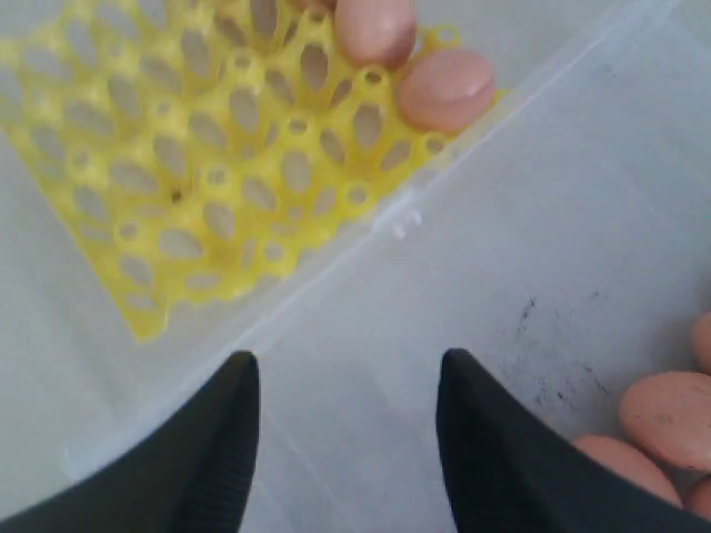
The camera sees the point at x=658, y=461 at a depth of 25.4 cm.
In camera coordinates, the point at x=272, y=37 has a depth of 32.2 cm.
Relative to the camera, the point at x=400, y=89 sits at a depth of 28.8 cm.
The point at x=600, y=344 lies at a distance from the point at x=400, y=89 of about 16.9 cm.
The z-distance from the camera to the point at x=600, y=344 is 28.6 cm.
